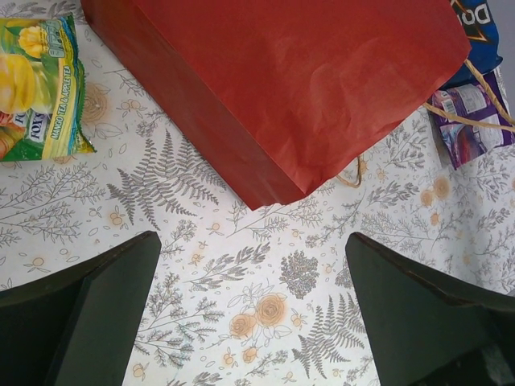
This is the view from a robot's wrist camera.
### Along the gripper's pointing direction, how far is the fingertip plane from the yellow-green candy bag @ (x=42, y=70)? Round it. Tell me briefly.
Around 7 inches to go.

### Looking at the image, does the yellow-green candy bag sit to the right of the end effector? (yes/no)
No.

